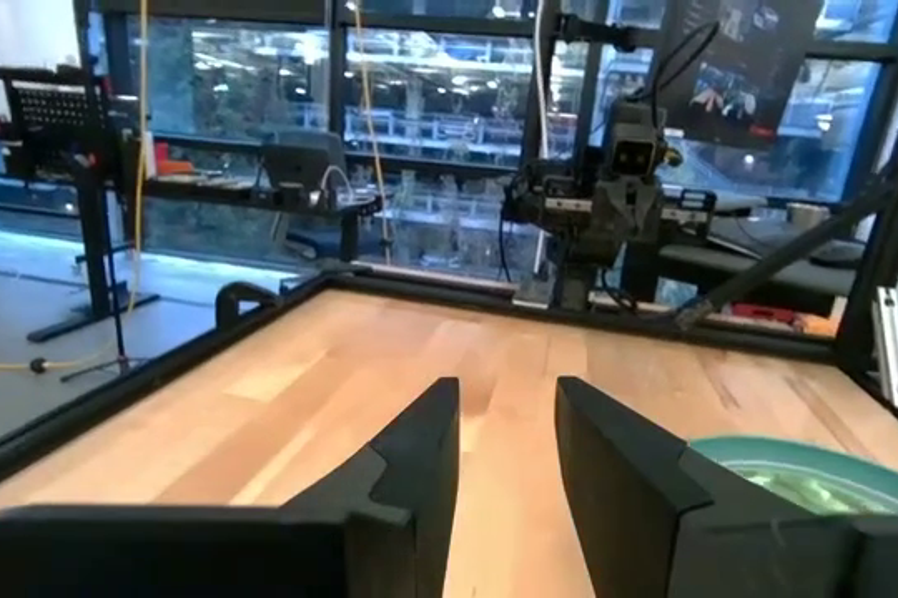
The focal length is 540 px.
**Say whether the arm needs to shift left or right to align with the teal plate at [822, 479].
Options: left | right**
right

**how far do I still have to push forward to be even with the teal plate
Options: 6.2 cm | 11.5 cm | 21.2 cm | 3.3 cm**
21.2 cm

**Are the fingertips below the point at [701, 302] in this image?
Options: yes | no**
yes

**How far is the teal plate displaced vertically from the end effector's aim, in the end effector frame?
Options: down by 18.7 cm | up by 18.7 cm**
down by 18.7 cm

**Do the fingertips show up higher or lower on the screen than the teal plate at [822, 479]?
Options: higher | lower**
higher

